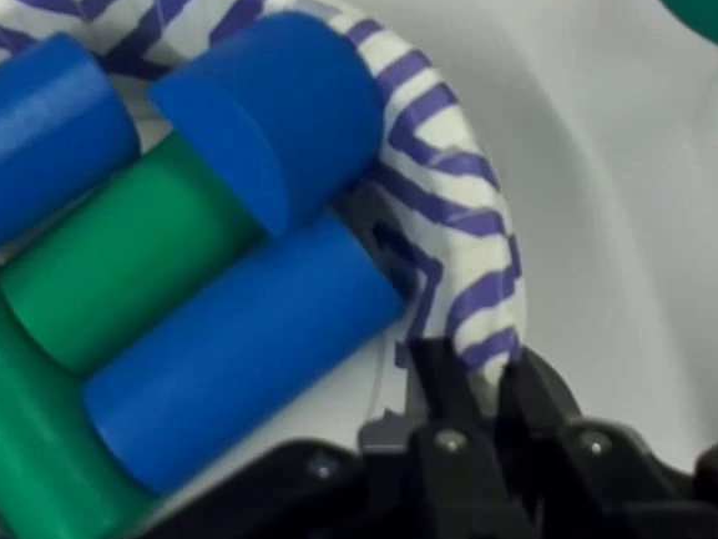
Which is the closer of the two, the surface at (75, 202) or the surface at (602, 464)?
surface at (602, 464)
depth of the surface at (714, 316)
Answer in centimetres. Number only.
19.4
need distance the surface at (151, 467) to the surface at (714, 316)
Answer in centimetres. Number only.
11.8
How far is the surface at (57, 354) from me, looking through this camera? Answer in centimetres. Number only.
16.9
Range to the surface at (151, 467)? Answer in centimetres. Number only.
16.3
